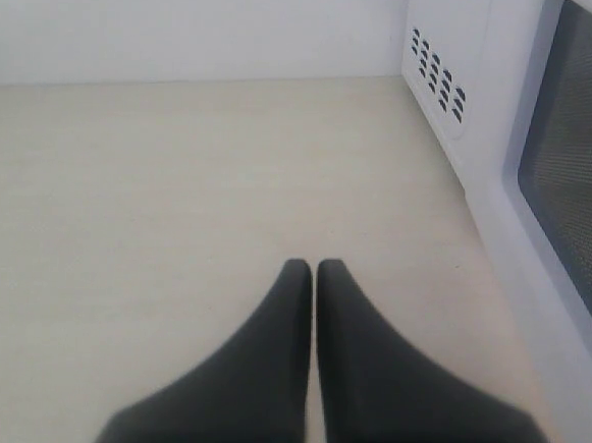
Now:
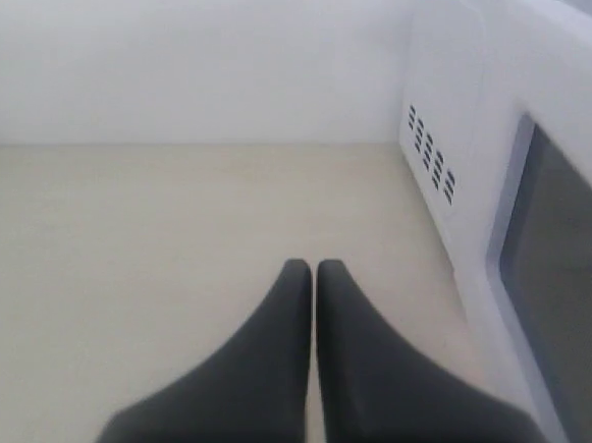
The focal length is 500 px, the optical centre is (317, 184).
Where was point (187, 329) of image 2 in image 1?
[179, 262]
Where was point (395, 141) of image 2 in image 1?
[399, 72]
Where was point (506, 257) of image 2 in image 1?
[527, 165]
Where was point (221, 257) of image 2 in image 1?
[214, 191]
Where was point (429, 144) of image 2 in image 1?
[435, 64]
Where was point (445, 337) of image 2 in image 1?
[458, 261]
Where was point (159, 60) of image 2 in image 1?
out of view
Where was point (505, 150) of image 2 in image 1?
[526, 41]
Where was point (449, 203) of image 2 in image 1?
[459, 121]
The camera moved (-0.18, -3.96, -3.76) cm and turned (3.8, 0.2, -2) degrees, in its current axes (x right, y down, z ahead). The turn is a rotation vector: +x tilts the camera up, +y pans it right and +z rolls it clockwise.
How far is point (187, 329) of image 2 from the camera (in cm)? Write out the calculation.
In image 1: (179, 262)
Lens distortion: small
Corrected for the turn = (179, 262) rotated by (-3.8, -0.2, 2) degrees = (172, 291)
Parallax in y = 291 - 329 = -38 px
Pixels from centre = 291 - 184 = 107 px
Depth = (focal length × move down - pixels from centre × move ahead) / parallax = (500 × (-3.96) - 107 × (-3.76)) / (-38) = (-1980 - (-402.32)) / (-38) = -1577.68 / (-38) = 41.5 cm
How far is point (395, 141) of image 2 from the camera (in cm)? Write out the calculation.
In image 1: (399, 72)
Lens distortion: small
Corrected for the turn = (399, 72) rotated by (-3.8, -0.2, 2) degrees = (399, 109)
Parallax in y = 109 - 141 = -32 px
Pixels from centre = 109 - 184 = -75 px
Depth = (focal length × move down - pixels from centre × move ahead) / parallax = (500 × (-3.96) - (-75) × (-3.76)) / (-32) = (-1980 - 282) / (-32) = -2262 / (-32) = 70.7 cm
